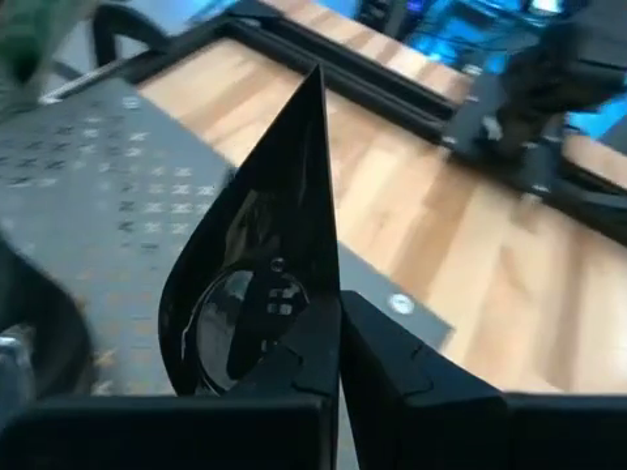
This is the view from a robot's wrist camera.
Q: Depth of the glossy black teardrop plate at (259, 261) minus depth of the spot at (376, 372)?
A: 45 mm
Q: Determine whether the spot at (280, 175) is positioned at a distance of less than 50 mm from the camera. (yes/no)
A: No
Q: What is the distance between the spot at (375, 329) and the glossy black teardrop plate at (259, 261), measured point to point?
A: 44 mm
Q: Could you estimate how far the spot at (122, 133) is from the camera?
A: 206 mm
Q: I wonder if the spot at (366, 421) is further away from the camera than the spot at (619, 310). (yes/no)
A: No
Q: How far back from the lens is the spot at (375, 329)?
A: 82 mm
